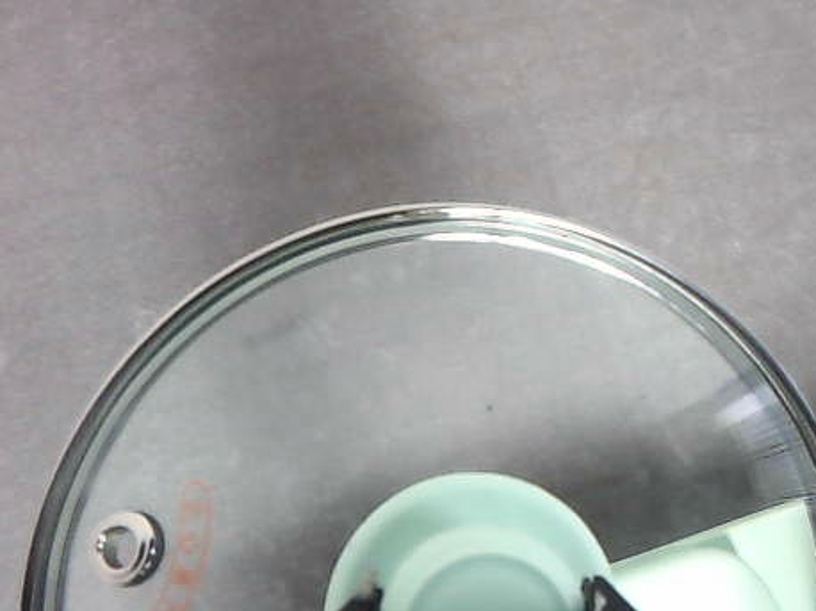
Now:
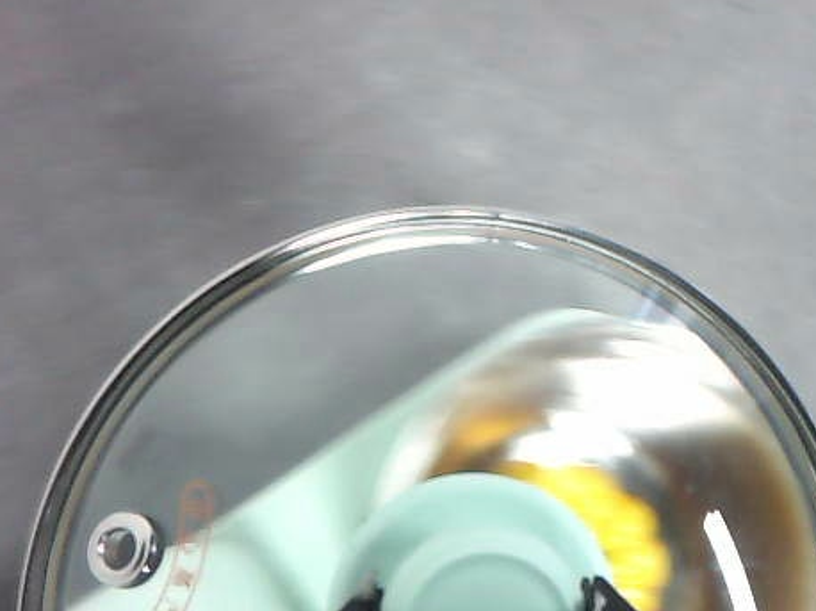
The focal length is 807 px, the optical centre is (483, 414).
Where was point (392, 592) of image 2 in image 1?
moved
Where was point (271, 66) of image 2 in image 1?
[787, 125]
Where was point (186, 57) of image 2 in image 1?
[715, 100]
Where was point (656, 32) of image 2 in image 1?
out of view
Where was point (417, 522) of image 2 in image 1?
moved
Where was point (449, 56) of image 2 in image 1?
out of view
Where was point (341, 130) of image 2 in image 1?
out of view
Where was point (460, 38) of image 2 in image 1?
out of view
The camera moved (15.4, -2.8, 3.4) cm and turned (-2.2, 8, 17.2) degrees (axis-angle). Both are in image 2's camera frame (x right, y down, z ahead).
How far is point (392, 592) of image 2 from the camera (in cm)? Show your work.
In image 1: it moved, so can't triangulate
Depth ≈ 11.0 cm
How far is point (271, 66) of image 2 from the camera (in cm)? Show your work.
In image 1: (787, 125)
Lens distortion: small
Corrected for the turn = (787, 125) rotated by (2.2, -8, -17.2) degrees = (569, 41)
Disparity in x = 569 - 271 = 298 px
Pixels from centre = 569 - 483 = 86 px
Depth = (focal length · move right - pixels from centre · move ahead) / disparity = (807 · 15.4 - 86 · 3.4) / 298 = (12427.8 - 292.4) / 298 = 12135.4 / 298 = 40.7 cm
